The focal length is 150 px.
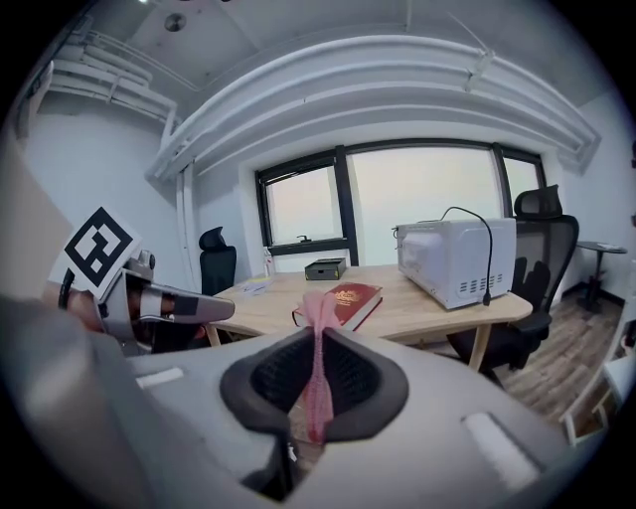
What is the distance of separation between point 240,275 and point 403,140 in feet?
6.686

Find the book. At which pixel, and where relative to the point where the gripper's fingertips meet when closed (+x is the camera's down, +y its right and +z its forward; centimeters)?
[344,302], offset (9.6, 8.2, 33.7)

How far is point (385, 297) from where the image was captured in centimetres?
52.5

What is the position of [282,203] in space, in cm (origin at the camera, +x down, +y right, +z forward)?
(-54.0, -39.6, 152.9)

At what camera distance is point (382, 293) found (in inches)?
22.08

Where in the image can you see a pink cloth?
[315,374]

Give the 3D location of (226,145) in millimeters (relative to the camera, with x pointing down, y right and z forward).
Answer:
(-1081, -935, 1158)

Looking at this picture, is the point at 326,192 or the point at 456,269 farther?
the point at 326,192

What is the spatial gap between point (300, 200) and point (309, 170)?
1.020 feet

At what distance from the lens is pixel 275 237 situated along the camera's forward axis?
63.39 inches

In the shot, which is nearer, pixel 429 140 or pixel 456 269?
pixel 456 269

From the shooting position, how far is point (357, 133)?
1030 mm

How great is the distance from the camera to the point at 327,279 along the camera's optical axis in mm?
835

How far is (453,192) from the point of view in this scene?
1081 millimetres

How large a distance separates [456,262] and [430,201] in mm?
1186

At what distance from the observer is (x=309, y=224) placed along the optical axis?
1.494 metres

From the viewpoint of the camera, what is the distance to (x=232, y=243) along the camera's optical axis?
4.474ft

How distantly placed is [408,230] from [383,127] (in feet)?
3.244

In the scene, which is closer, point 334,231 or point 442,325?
point 442,325
